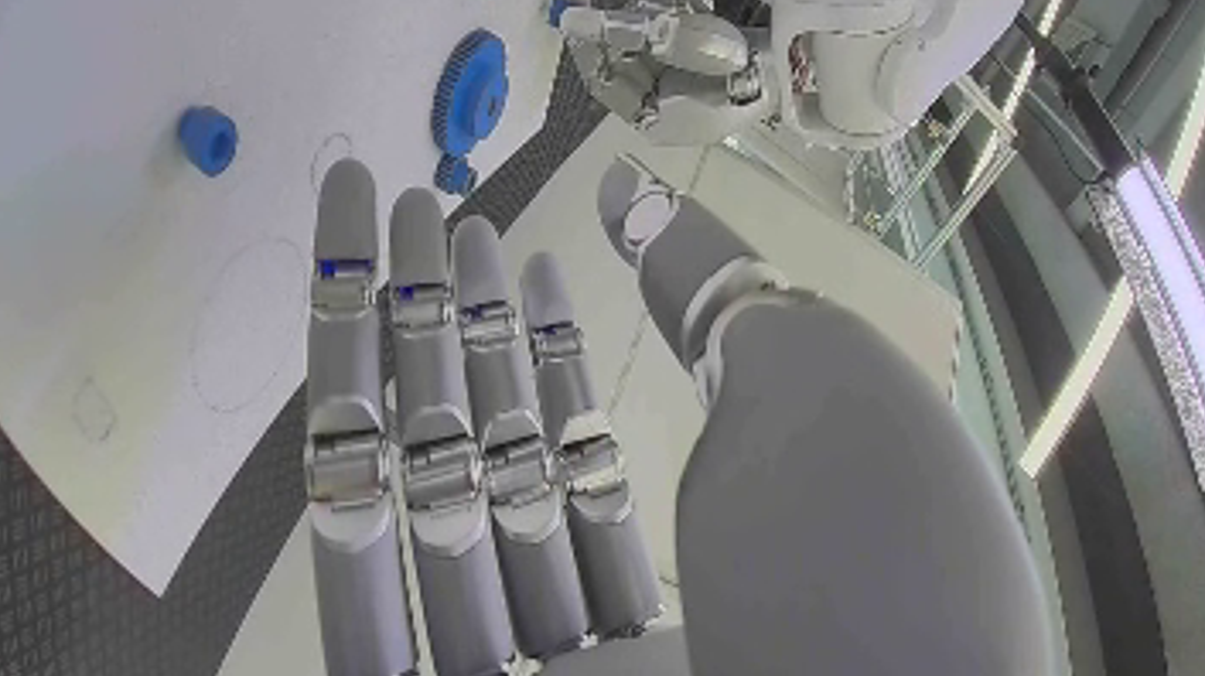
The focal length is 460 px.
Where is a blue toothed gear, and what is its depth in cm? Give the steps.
Pixel: (472, 87)
Endpoints: (447, 193), (487, 31)
Size in the image = √((487 - 447)² + (193 - 31)²) = 167 px
Physical size ≈ 8.0 cm
Depth = focal length × physical size / size in the image = 460 × 8.0 / 167 = 22.0 cm
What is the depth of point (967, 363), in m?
1.982
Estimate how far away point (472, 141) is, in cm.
24.5
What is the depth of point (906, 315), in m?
1.208
